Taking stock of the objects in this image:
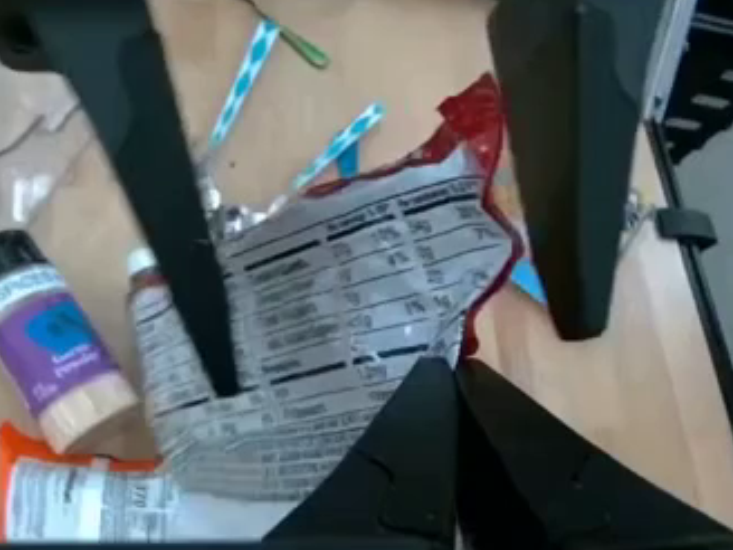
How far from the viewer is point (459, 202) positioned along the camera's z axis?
0.12m

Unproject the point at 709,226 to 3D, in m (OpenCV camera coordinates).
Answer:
(0.283, -0.040, 0.592)

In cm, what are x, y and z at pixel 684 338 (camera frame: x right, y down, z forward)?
(23.9, 4.7, 54.0)

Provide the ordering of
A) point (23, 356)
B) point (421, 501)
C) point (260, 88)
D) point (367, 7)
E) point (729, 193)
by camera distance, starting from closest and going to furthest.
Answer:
1. point (421, 501)
2. point (23, 356)
3. point (260, 88)
4. point (367, 7)
5. point (729, 193)

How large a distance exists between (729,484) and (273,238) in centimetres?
47.9

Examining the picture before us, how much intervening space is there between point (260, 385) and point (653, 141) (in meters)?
0.58

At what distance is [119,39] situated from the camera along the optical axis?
100mm

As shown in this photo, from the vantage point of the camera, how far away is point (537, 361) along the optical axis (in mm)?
488

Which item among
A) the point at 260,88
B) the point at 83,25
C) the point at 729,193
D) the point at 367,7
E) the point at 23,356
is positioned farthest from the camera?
the point at 729,193

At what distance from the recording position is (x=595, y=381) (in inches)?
19.54

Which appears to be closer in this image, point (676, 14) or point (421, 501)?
point (421, 501)

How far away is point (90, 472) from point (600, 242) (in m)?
0.30

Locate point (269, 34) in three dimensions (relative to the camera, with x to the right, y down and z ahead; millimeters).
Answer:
(-71, -175, 522)

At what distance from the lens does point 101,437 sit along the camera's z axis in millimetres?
362

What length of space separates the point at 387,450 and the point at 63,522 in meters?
0.30

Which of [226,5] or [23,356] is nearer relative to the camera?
[23,356]

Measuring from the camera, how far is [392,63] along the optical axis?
0.56 meters

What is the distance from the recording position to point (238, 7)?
0.53m

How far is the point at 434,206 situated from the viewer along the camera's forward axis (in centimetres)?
11.7

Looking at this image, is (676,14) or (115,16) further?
(676,14)

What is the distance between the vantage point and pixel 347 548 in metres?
0.04

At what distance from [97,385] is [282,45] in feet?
0.97

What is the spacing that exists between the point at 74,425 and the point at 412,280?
0.28 meters
